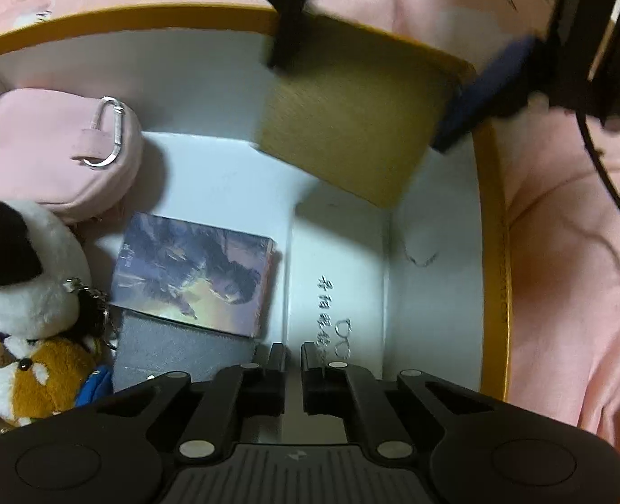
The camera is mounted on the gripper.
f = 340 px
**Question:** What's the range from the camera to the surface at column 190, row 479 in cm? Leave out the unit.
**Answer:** 4.8

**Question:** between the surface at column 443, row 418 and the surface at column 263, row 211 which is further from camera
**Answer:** surface at column 263, row 211

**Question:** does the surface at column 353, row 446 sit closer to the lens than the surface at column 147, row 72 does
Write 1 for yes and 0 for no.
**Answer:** 1

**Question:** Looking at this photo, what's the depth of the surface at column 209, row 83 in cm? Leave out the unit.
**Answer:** 17.6

